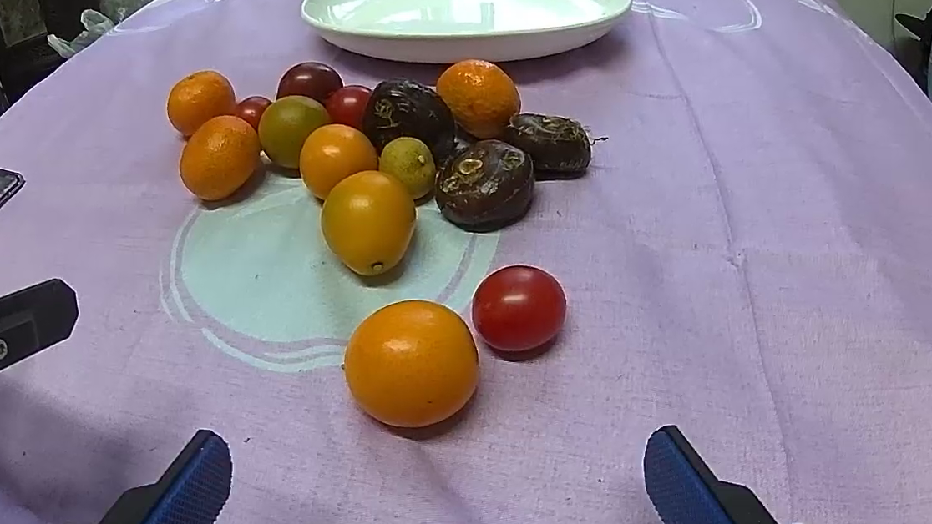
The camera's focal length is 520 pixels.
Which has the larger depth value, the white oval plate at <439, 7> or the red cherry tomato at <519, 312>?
white oval plate
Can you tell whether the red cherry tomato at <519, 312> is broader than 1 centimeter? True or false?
true
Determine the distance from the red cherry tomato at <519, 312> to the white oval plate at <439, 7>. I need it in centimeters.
33.8
